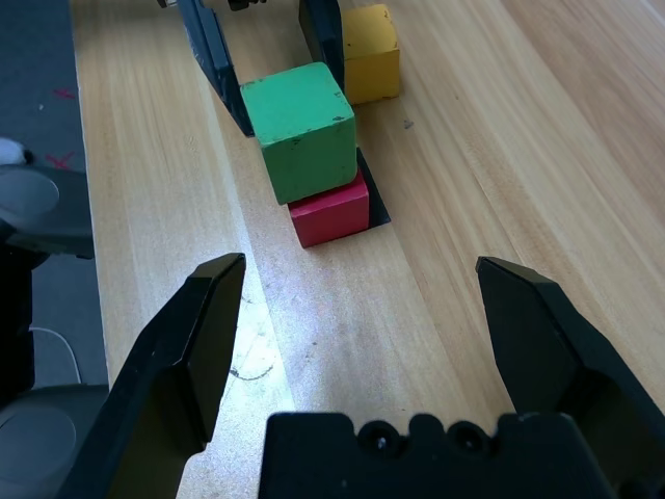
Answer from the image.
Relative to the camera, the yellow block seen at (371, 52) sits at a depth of 240 millimetres.
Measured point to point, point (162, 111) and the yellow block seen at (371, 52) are 150 millimetres apart.
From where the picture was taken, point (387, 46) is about 240 millimetres away.
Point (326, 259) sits 230 millimetres from the camera.
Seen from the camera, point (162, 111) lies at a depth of 286 millimetres.
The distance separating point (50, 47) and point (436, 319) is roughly 1894 millimetres.
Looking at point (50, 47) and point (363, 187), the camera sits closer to point (363, 187).
